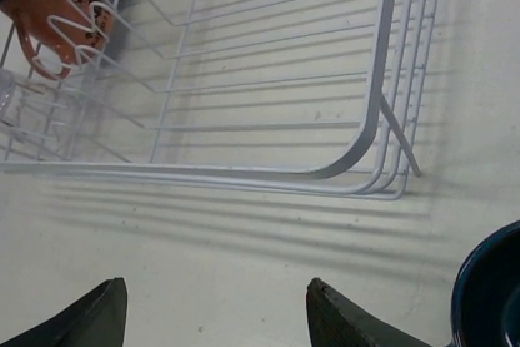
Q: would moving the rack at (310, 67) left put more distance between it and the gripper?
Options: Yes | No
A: No
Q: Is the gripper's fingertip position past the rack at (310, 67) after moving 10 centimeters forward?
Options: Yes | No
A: No
